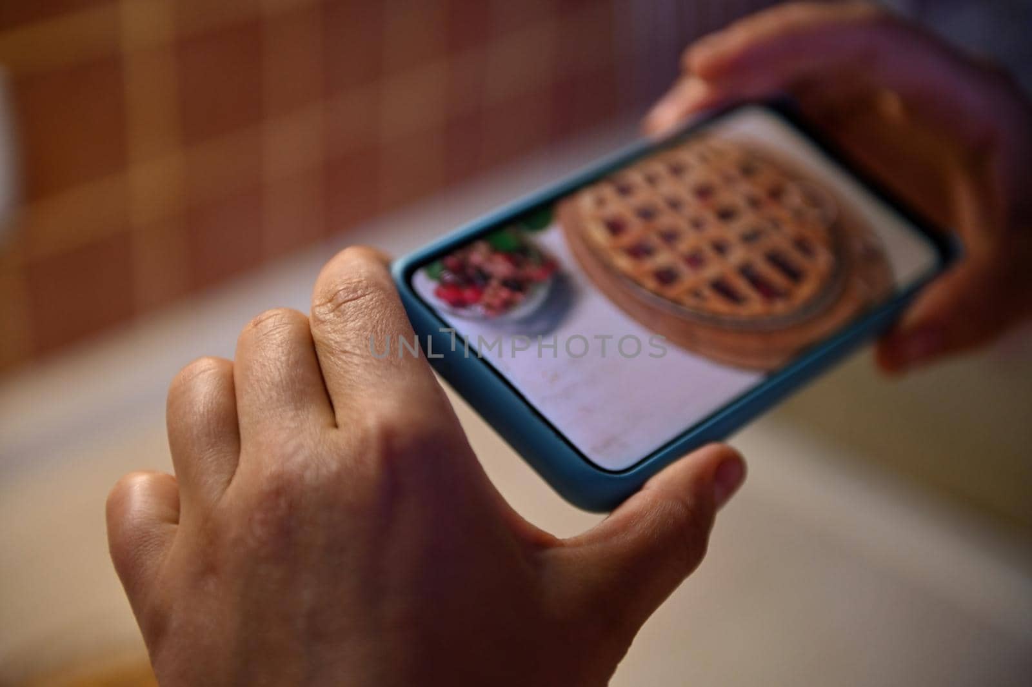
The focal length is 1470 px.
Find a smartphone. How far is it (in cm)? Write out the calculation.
Position in the image: (663, 293)
Edges: (374, 351), (911, 211)
Size in the image = sqrt((911 - 374)^2 + (351 - 211)^2) = 555 px
Physical size: about 16.4 cm
Distance = focal length * physical size / size in the image = 1470 * 16.4 / 555 = 43.4 cm
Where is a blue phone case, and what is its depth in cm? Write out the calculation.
Position in the image: (713, 428)
Edges: (449, 383), (952, 259)
Size in the image = sqrt((952 - 449)^2 + (383 - 259)^2) = 518 px
Physical size: about 14.0 cm
Distance = focal length * physical size / size in the image = 1470 * 14.0 / 518 = 39.7 cm
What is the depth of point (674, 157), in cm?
47.6
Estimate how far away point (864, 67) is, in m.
0.59
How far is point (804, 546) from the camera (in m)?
0.60
